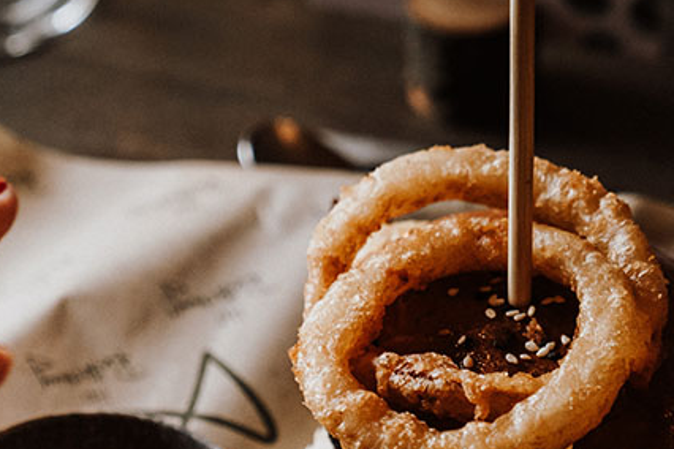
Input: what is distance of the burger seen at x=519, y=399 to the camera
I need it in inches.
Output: around 19.3 inches
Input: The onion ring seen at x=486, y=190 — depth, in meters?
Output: around 0.520 meters
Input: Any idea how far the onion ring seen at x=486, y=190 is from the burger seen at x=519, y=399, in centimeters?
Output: around 5.6 centimeters
